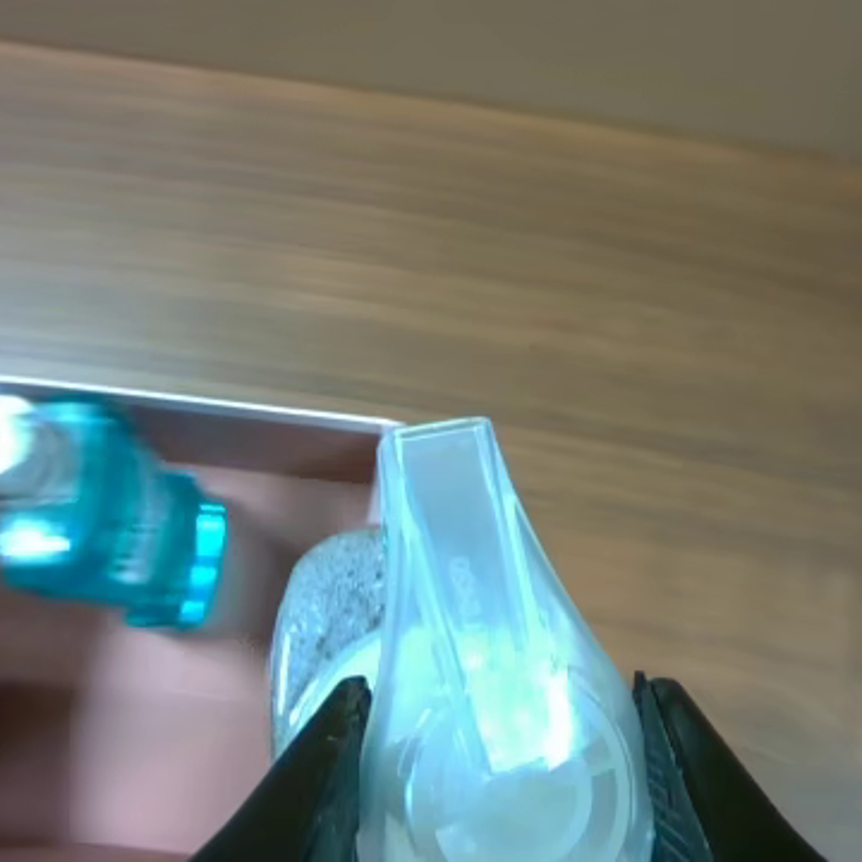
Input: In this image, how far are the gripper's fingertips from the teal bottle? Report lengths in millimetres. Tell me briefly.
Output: The teal bottle is 245 millimeters away.
